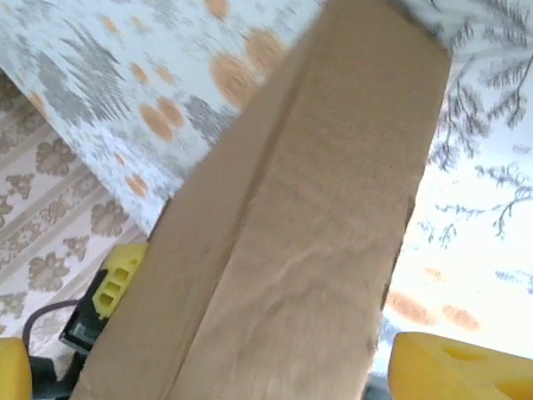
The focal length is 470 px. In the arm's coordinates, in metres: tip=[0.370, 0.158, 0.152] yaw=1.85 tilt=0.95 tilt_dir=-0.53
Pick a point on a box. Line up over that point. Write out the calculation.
Box: pixel (230, 360)
Spot straight below the gripper: (524, 17)
Offset right in the image ≈ 0.003 m
Offset up in the image ≈ -0.016 m
Image right, in the arm's axes = (cos(yaw), sin(yaw)) = (cos(1.85), sin(1.85)) = (-0.276, 0.961)
Image up, in the arm's axes = (-sin(yaw), cos(yaw)) = (-0.961, -0.276)
Move = offset right × image right + offset up × image up = 0.003 × (-0.276, 0.961) + (-0.016) × (-0.961, -0.276) = (0.015, 0.007) m
Target = tip + move = (0.370, 0.158) + (0.015, 0.007) = (0.385, 0.165) m
Distance to move = √(0.015² + 0.007²) = 0.017 m
Lined up already (within 0.02 m)? 0.017 < 0.02, so yes
